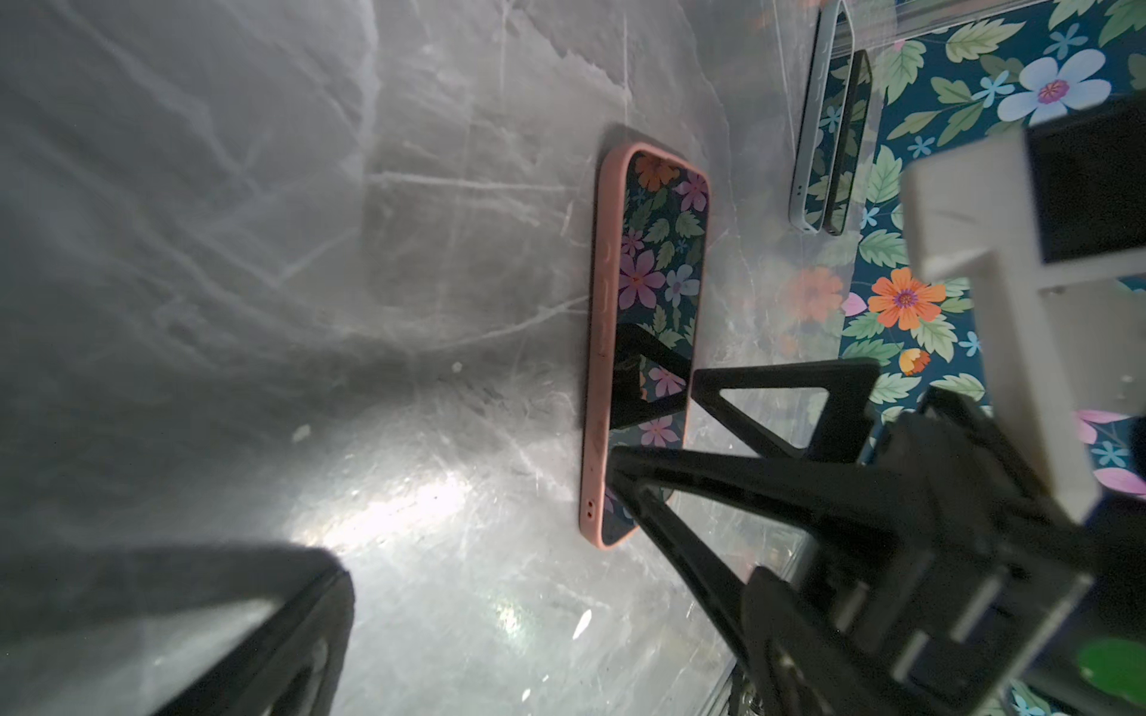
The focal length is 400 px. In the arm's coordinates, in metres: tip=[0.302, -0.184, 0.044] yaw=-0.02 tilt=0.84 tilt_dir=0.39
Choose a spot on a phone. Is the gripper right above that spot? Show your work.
Phone: at (654, 202)
Spot straight below the gripper: (456, 526)
Offset right in the picture ~ 0.093 m
Offset up in the picture ~ 0.099 m
Picture right, in the arm's axes = (cos(yaw), sin(yaw)) = (cos(-0.02), sin(-0.02)) = (1.000, -0.020)
Picture up, in the arm's axes = (-sin(yaw), cos(yaw)) = (0.020, 1.000)
Move = offset right * picture right + offset up * picture up = 0.093 * (1.000, -0.020) + 0.099 * (0.020, 1.000) = (0.095, 0.097) m
Target = tip + move = (0.302, -0.184) + (0.095, 0.097) = (0.397, -0.087) m
Distance to move = sqrt(0.095**2 + 0.097**2) = 0.136 m
Lined up (within 0.02 m)? 0.136 >= 0.02, so no
